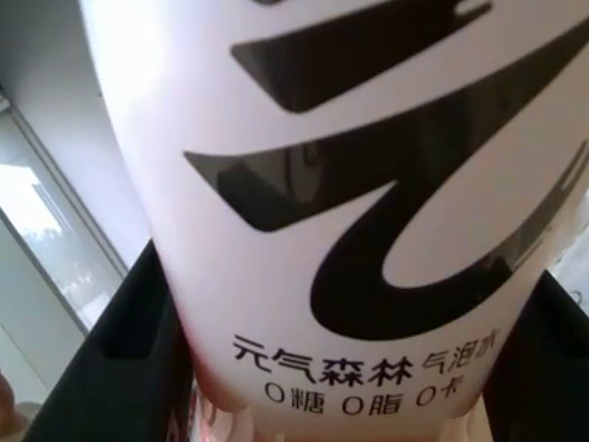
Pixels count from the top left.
The distance between the lens and the spot at pixel (432, 402) is 3.2 in.
The spot at pixel (129, 328) has a depth from the camera of 3.5 in.
Measured from the camera, the spot at pixel (398, 268) is 2.4 in away.
Measured from the camera, the spot at pixel (294, 294) is 2.5 in away.
